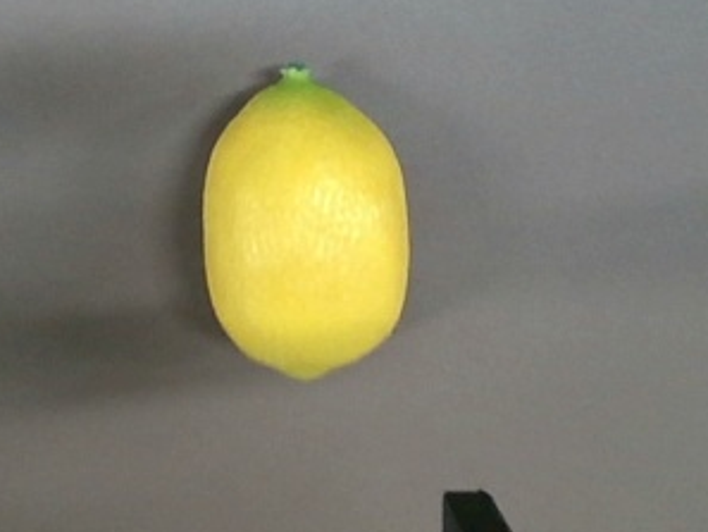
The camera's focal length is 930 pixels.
Say the depth of pixel 680,53. No need to be exact.
Answer:
Approximately 31 centimeters
What's the distance to pixel 640,263 from the camera position? No need to be exact.
Answer:
Approximately 33 centimeters
What's the range from the camera to pixel 184,270? No need to be exact.
Answer:
Approximately 31 centimeters
What is the distance between the camera and pixel 561,237? No need to be exact.
Answer:
Approximately 32 centimeters
